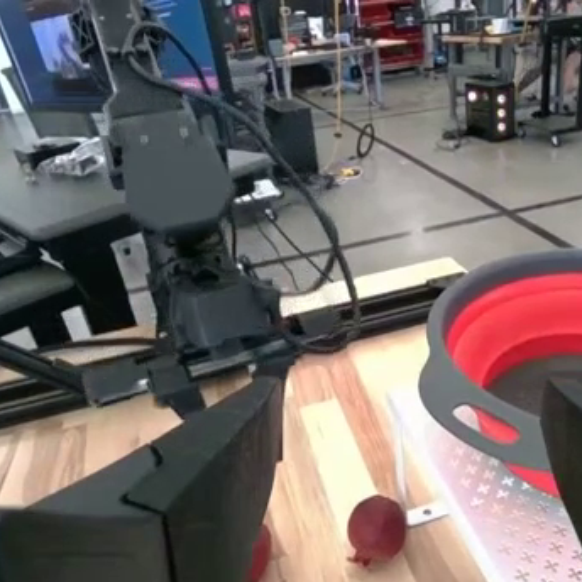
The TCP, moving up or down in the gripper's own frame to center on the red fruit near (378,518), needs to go 0.250 m down.
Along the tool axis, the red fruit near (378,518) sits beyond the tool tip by 0.244 m.
